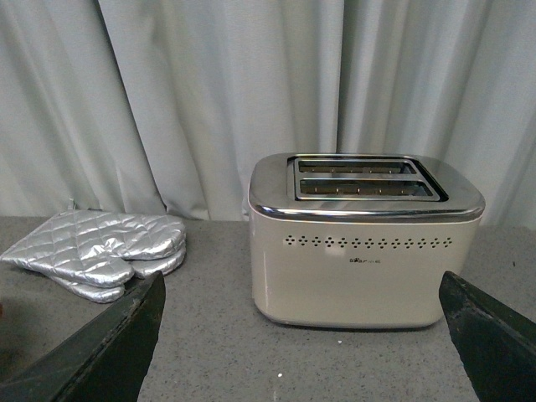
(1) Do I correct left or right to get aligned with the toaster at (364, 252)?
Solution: Right
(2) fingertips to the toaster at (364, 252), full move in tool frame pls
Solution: 0.090 meters to the right, 0.144 meters down, 0.196 meters forward
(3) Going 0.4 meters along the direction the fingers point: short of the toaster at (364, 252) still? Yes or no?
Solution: No
